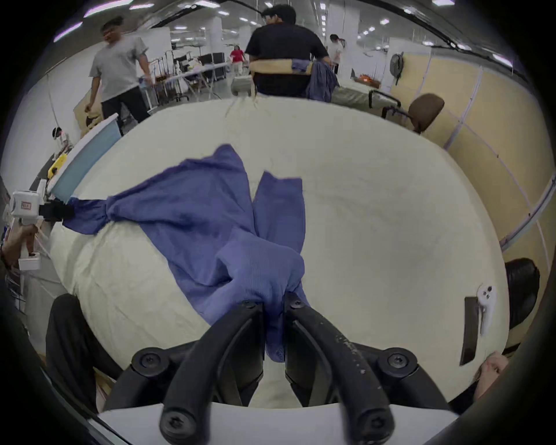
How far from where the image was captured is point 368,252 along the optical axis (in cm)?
24.3

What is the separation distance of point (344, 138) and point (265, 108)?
37.7 centimetres

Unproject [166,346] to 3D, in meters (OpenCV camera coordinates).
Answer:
(-0.163, 0.179, 0.155)

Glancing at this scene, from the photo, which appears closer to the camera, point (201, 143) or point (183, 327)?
point (183, 327)

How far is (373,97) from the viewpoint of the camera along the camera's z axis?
1045 mm

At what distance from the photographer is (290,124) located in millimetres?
500

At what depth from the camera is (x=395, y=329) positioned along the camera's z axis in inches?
6.69

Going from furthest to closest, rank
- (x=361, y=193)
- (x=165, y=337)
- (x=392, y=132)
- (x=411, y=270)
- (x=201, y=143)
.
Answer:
(x=392, y=132), (x=201, y=143), (x=361, y=193), (x=411, y=270), (x=165, y=337)

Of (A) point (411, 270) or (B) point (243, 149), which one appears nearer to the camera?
(A) point (411, 270)

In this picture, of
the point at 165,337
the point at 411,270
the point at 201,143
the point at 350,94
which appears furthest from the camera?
the point at 350,94

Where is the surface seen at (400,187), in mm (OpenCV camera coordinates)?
(313, -91, 337)

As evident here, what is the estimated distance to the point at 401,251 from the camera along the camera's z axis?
0.24 metres

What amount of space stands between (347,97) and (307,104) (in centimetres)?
114.4

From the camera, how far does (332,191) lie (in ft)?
1.04

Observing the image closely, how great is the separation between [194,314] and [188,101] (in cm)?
422.5

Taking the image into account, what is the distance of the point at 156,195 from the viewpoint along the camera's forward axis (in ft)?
1.00

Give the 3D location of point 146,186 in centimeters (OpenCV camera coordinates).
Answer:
(-34.2, -9.5, 32.8)

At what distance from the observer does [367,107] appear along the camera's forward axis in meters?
1.30

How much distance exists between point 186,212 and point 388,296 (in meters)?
0.36

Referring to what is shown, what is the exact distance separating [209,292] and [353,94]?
198.4 centimetres

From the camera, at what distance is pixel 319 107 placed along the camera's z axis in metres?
0.65

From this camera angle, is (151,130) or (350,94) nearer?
(151,130)

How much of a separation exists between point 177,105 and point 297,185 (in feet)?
13.83
